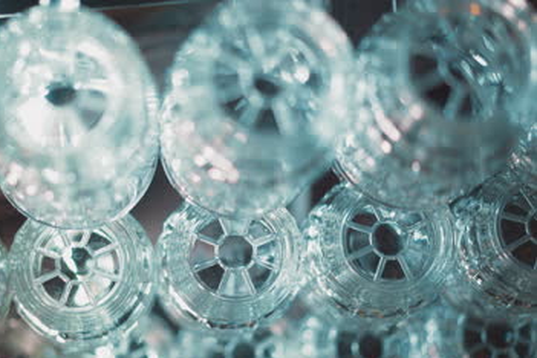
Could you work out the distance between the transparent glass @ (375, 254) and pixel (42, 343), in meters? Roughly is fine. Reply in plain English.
About 0.18 m.
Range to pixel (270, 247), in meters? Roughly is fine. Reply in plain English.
0.55 m from the camera.
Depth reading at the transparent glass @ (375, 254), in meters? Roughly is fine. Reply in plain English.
Approximately 0.55 m.
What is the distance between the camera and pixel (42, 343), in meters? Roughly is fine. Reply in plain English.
Pixel (42, 343) sits about 0.55 m away.
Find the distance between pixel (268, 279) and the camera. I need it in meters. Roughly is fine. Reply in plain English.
0.54 m or so.
